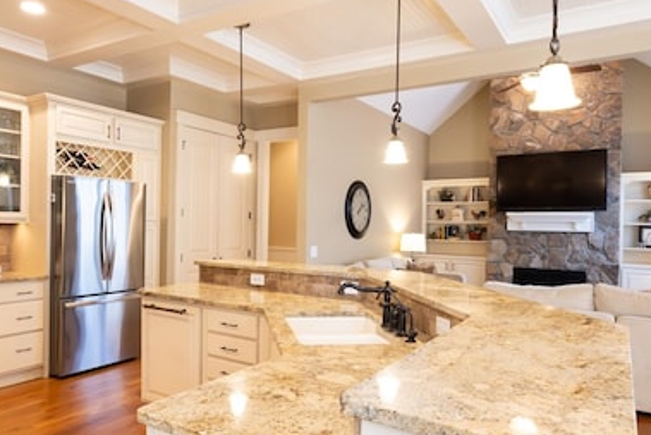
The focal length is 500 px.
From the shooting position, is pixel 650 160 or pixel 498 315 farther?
pixel 650 160

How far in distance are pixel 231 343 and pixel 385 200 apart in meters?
4.66

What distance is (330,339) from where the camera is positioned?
8.07 feet

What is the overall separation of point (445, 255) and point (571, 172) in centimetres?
233

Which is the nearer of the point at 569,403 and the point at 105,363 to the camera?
the point at 569,403

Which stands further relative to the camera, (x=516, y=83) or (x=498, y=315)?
(x=516, y=83)

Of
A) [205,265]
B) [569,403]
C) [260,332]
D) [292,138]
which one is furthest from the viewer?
[292,138]

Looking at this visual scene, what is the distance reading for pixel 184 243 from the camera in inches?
202

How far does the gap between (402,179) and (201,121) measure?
12.1 feet

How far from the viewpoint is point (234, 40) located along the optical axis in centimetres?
400

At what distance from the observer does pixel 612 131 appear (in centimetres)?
713

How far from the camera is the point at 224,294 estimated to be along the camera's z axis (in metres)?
3.32

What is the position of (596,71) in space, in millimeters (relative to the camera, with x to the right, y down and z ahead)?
(3751, -2037, 7267)

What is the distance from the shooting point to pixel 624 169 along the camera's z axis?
7554 mm

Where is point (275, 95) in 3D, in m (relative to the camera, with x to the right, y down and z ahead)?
(-0.60, -1.42, 5.79)

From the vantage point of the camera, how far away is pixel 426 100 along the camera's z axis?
783 centimetres

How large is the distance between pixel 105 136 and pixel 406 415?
4.34 m

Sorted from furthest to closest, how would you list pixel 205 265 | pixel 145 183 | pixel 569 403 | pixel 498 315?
pixel 145 183 > pixel 205 265 > pixel 498 315 > pixel 569 403

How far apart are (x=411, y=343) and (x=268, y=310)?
899 millimetres

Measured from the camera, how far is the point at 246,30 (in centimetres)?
398

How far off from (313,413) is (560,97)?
59.8 inches

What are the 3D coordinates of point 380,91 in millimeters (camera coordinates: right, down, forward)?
(492, -1164, 4690)

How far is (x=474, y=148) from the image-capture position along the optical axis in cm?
868
